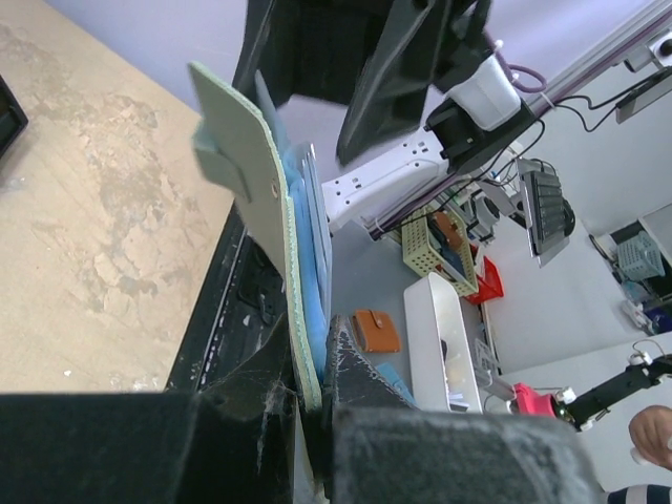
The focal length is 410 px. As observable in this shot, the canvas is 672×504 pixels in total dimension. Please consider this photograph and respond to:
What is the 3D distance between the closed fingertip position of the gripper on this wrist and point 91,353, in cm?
38.9

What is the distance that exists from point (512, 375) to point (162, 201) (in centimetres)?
273.7

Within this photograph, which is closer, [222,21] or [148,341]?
[148,341]

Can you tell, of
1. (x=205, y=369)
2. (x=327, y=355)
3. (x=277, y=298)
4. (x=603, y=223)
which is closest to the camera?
(x=327, y=355)

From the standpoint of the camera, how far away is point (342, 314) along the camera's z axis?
2.439 feet

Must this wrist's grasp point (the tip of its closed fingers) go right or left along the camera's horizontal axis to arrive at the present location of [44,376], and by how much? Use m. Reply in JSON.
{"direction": "left", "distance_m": 0.279}

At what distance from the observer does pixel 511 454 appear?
0.030 meters

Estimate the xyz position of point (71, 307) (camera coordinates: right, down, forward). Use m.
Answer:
(-0.292, 0.056, 0.438)

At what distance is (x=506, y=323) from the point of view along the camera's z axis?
10.130ft

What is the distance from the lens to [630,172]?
8.500ft

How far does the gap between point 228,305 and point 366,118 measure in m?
0.458

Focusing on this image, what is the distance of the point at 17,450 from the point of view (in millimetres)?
30

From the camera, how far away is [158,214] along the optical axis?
58.2 cm

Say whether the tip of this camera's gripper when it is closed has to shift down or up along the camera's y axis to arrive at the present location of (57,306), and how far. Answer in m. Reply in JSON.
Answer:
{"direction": "down", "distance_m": 0.029}

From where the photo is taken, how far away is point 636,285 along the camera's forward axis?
2.636 meters

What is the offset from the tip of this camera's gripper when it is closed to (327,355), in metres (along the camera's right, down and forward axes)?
(0.005, 0.000, -0.047)

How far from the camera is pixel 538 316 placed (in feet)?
9.500

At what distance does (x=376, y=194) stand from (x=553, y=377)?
2458mm

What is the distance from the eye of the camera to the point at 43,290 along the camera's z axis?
0.427 m

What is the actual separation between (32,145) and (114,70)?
0.240 metres

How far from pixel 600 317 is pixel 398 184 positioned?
255.0 centimetres

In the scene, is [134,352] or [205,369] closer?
[134,352]

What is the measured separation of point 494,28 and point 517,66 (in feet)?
0.244

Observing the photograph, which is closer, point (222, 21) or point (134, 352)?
point (134, 352)

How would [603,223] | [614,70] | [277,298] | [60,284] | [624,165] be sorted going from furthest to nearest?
[603,223] > [624,165] > [614,70] > [277,298] > [60,284]

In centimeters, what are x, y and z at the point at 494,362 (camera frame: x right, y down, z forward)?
(110.6, 77.6, 294.5)

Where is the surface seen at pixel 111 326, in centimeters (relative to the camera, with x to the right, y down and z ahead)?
(-26.0, 8.0, 45.9)
